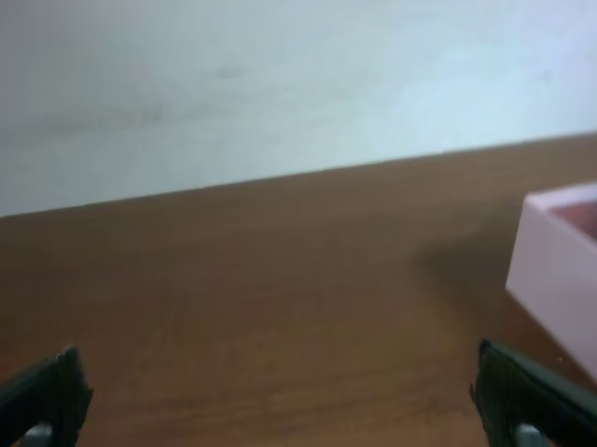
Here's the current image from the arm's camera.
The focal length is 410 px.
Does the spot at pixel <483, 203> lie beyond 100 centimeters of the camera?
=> no
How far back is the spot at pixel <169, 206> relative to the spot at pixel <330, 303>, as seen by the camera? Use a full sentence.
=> The spot at pixel <169, 206> is more remote from the camera than the spot at pixel <330, 303> by 21.2 centimeters.
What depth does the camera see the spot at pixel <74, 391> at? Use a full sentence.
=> The spot at pixel <74, 391> is at a depth of 8.7 centimeters.
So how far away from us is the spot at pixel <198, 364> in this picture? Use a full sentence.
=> The range from the camera to the spot at pixel <198, 364> is 33.3 centimeters.
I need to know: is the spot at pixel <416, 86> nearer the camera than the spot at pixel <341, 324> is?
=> no
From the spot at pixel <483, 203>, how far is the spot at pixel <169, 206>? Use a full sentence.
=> The segment joining the spot at pixel <483, 203> and the spot at pixel <169, 206> has a length of 42.7 centimeters.
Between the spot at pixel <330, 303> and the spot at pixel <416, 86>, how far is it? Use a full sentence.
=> The vector from the spot at pixel <416, 86> to the spot at pixel <330, 303> has a length of 36.8 centimeters.
